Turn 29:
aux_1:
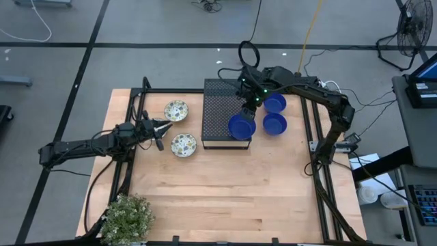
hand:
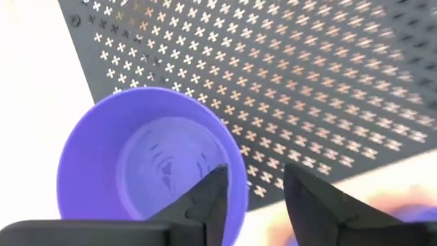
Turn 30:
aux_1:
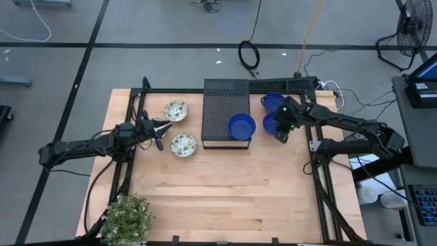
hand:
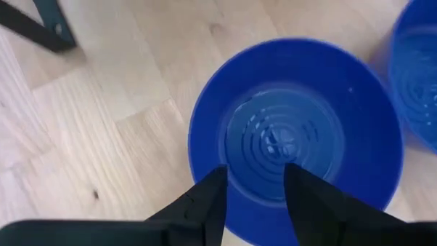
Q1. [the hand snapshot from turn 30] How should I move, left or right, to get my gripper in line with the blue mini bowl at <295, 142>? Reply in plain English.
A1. right

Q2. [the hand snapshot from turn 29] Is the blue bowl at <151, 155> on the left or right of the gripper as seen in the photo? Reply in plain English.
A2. Left, no doubt.

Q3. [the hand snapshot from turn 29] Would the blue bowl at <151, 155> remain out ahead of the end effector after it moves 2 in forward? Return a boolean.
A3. True

